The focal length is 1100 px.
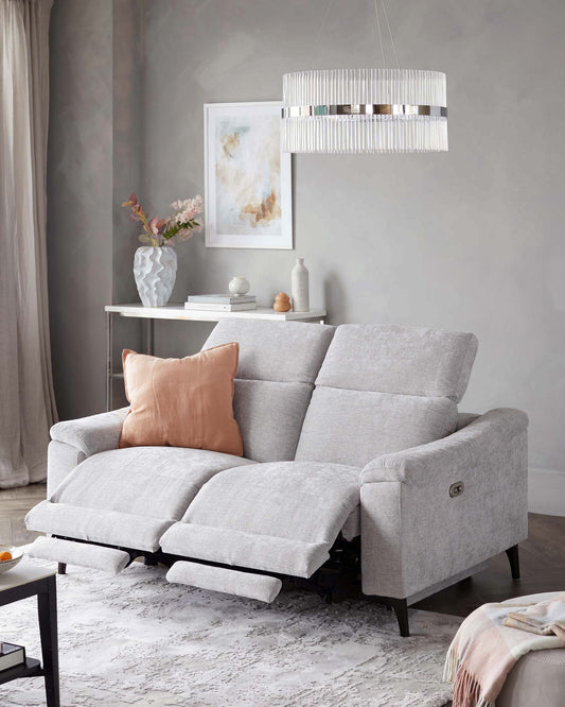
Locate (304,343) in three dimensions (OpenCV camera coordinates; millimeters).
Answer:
(94, -43, 4668)

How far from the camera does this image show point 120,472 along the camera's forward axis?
4.24m

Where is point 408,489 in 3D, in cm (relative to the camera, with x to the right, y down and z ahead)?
(42, 46, 368)

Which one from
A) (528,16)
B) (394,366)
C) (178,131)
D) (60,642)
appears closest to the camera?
(60,642)

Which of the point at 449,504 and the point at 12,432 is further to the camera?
the point at 12,432

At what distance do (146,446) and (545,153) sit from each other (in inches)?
93.9

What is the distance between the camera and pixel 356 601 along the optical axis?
161 inches

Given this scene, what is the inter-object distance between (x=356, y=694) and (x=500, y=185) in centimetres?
298

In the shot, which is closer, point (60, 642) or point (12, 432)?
point (60, 642)

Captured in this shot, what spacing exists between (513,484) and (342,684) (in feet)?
4.27

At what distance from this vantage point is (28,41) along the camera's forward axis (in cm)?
610

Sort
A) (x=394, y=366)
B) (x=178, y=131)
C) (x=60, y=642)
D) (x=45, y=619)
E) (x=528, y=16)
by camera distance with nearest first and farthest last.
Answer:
(x=45, y=619) < (x=60, y=642) < (x=394, y=366) < (x=528, y=16) < (x=178, y=131)

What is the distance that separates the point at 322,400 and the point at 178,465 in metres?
0.67

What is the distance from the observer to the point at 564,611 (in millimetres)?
2809

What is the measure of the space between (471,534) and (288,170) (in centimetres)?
267

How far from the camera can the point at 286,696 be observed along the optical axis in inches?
126

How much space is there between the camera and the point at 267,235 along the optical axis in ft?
20.1

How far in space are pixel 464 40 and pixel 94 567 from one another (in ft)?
10.4

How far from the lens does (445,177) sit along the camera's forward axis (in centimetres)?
558

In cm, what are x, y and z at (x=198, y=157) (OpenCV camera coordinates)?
(-48, -113, 633)

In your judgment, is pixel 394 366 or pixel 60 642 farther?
pixel 394 366

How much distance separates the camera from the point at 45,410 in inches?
248

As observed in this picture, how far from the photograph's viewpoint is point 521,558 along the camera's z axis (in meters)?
4.70
